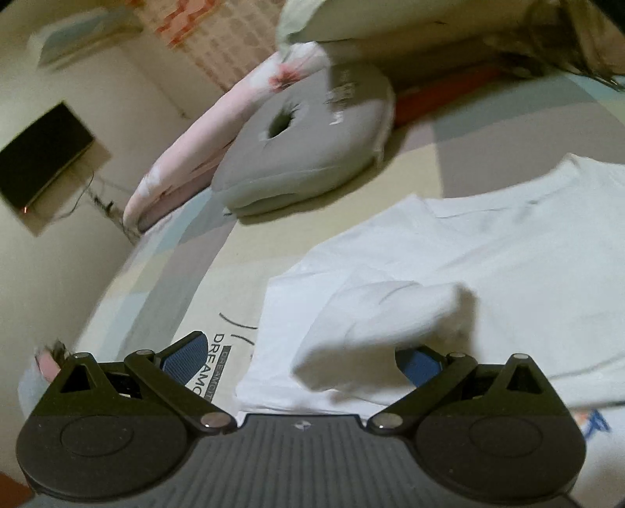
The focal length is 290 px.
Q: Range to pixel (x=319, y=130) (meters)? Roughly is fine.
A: 0.34 m
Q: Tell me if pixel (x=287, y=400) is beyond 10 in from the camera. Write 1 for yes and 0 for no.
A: 0
